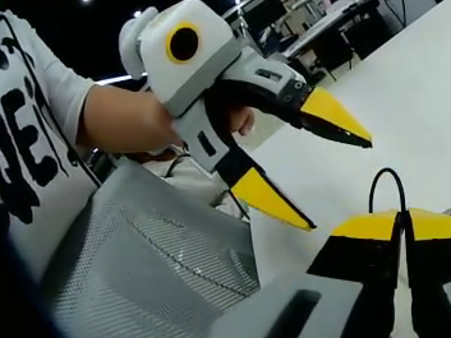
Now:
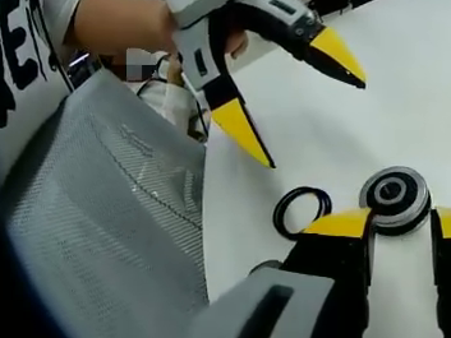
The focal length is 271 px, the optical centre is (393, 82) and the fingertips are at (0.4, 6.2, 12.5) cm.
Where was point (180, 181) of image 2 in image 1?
[227, 257]
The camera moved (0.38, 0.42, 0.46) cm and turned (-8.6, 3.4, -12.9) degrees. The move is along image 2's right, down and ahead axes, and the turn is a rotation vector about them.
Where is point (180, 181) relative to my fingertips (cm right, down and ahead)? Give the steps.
In image 1: (227, 257)
Lens distortion: too large to triangulate
Depth by eye ≈ 22.1 cm
Right of the camera ≈ -24.1 cm
Down from the camera ≈ 11.3 cm
From the fingertips = (right, down, depth) − fingertips = (-24.1, 11.3, 22.1) − (0.4, 6.2, 12.5) = (-24.5, 5.1, 9.6) cm
Would closing now pinch that exact spot? no
